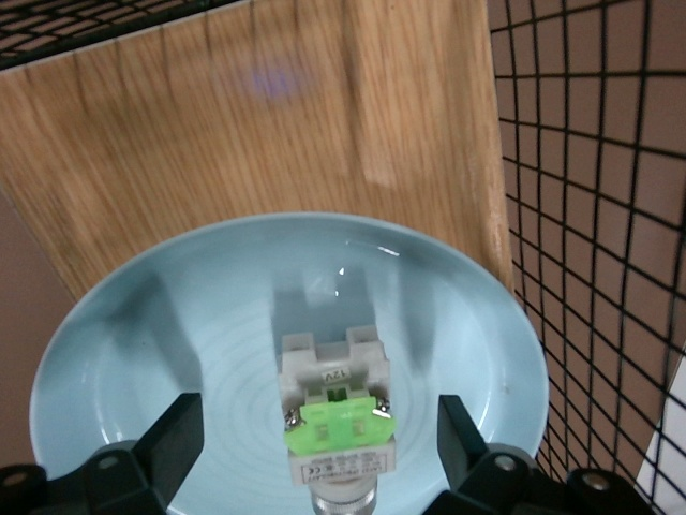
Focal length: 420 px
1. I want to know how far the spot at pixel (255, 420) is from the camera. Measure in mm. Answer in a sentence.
The spot at pixel (255, 420) lies at roughly 169 mm from the camera.
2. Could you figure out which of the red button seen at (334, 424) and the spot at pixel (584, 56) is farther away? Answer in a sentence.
Of the red button seen at (334, 424) and the spot at pixel (584, 56), the one sitting further away is the spot at pixel (584, 56).
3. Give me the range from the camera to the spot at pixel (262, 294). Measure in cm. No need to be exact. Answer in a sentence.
The spot at pixel (262, 294) lies at roughly 14 cm from the camera.
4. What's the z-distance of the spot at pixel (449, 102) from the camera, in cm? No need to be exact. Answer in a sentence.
The estimated depth of the spot at pixel (449, 102) from the camera is 13 cm.
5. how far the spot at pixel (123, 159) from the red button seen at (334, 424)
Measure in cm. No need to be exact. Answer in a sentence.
Measured point to point, the spot at pixel (123, 159) and the red button seen at (334, 424) are 11 cm apart.
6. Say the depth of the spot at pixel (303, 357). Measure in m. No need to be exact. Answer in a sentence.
The spot at pixel (303, 357) appears at a camera distance of 0.14 m.
